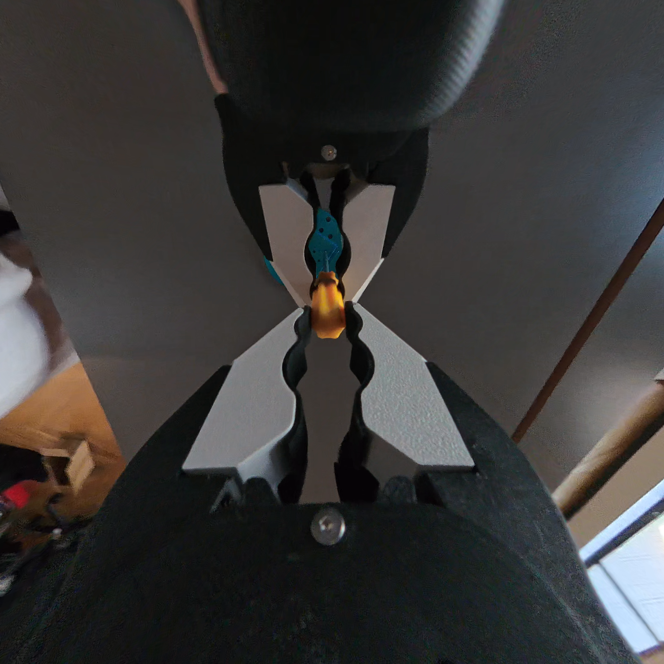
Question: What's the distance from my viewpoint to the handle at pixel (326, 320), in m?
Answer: The distance between the lens and the handle at pixel (326, 320) is 0.139 m.

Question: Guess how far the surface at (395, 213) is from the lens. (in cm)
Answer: Measured from the camera, the surface at (395, 213) is 14.2 cm away.

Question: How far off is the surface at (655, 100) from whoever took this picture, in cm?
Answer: Looking through the camera, the surface at (655, 100) is about 23.1 cm away.

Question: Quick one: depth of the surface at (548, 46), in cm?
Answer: Measured from the camera, the surface at (548, 46) is 20.5 cm away.

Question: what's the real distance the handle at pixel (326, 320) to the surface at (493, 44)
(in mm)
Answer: As the crow flies, the handle at pixel (326, 320) to the surface at (493, 44) is 243 mm.

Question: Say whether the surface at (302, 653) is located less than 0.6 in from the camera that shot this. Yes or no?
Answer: no

